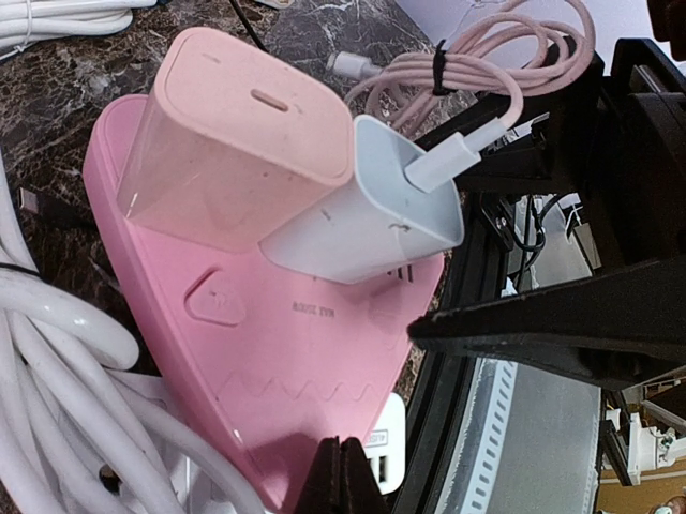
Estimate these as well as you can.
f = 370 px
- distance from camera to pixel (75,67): 5 inches
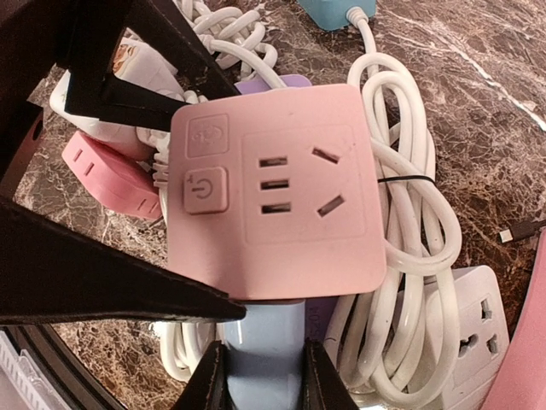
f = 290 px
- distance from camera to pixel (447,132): 6 inches
